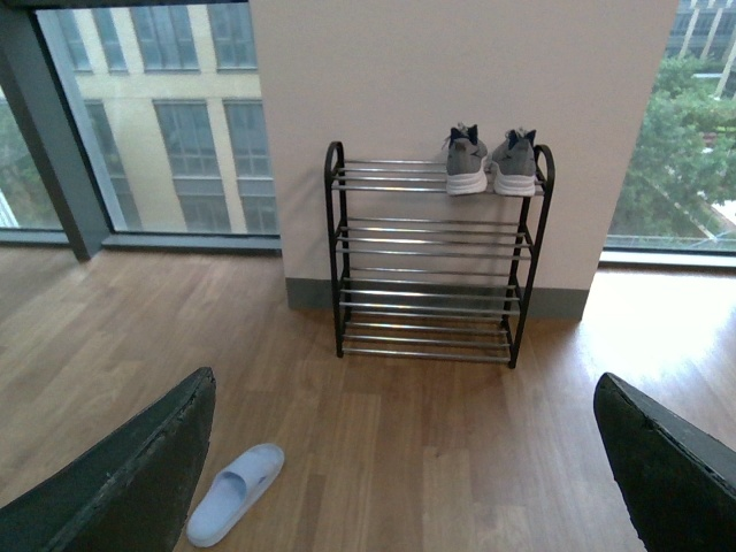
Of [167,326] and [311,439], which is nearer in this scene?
[311,439]

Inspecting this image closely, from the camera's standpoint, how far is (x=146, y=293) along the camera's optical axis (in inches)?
57.19

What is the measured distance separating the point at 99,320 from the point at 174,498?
1.471 m

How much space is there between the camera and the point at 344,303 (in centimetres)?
122.4

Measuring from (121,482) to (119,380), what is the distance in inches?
49.03

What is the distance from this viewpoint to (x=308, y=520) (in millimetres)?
846

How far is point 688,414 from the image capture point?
1057mm

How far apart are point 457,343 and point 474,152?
0.511m

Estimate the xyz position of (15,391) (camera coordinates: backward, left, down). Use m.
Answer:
(-1.109, 0.863, 0.270)

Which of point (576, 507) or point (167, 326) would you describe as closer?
point (576, 507)

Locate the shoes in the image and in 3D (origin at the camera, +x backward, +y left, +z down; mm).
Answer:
(466, 165), at (-969, -207, -246)

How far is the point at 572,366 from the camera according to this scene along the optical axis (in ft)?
3.855

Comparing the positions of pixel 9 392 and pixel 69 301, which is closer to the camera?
pixel 9 392

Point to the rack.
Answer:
(426, 246)

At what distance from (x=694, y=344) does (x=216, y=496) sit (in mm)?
1266

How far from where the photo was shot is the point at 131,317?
1.351 m

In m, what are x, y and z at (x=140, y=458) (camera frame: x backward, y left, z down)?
(-0.072, 0.036, 0.028)

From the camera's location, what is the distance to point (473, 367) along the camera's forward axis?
1.167 metres

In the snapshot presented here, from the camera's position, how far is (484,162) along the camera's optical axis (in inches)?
40.23
